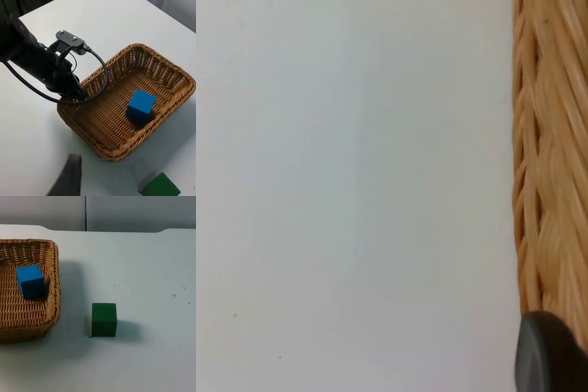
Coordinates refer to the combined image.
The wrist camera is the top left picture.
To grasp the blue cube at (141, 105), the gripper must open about 5.1 cm.
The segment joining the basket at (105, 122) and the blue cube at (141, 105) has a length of 9.6 cm.
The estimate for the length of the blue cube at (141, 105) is 7.4 cm.
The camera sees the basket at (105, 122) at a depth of 60.5 cm.
